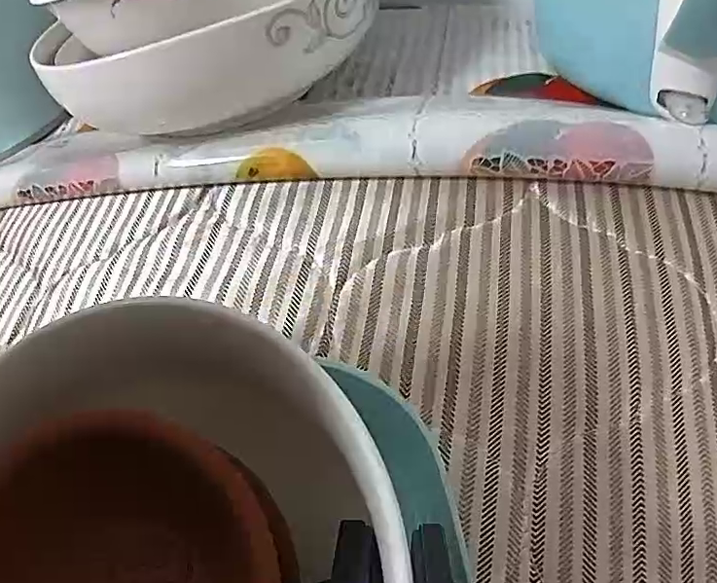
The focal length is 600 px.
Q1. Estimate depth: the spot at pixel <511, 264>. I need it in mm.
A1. Around 226 millimetres.

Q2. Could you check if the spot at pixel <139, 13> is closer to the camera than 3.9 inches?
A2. nope

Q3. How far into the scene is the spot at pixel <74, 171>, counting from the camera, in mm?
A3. Depth: 289 millimetres.

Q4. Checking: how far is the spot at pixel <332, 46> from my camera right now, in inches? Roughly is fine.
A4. Depth: 10 inches.

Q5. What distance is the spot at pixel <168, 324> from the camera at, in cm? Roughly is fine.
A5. 13 centimetres or so.

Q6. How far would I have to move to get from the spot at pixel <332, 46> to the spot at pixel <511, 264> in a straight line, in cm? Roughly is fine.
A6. About 13 centimetres, straight-line.

